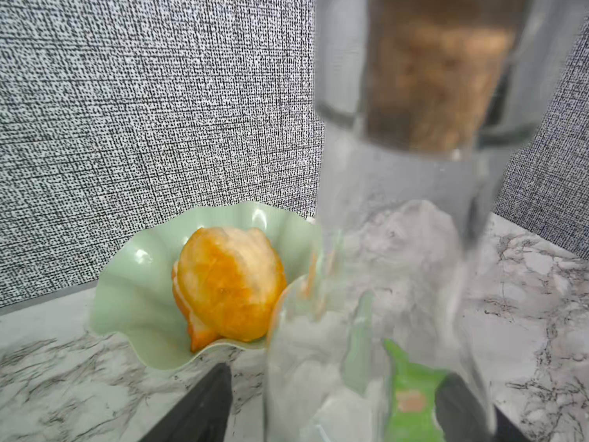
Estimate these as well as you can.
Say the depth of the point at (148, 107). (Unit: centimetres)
Maybe 33.1 centimetres.

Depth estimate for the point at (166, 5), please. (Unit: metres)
The camera is 0.298 metres from the point at (166, 5).

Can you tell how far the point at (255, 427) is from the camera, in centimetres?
Roughly 21.0 centimetres from the viewpoint.

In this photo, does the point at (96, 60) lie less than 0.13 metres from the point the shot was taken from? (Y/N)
N

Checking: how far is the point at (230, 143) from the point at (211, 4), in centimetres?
About 14.5 centimetres apart.

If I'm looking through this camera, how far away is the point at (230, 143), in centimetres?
The point at (230, 143) sits about 39.0 centimetres away.

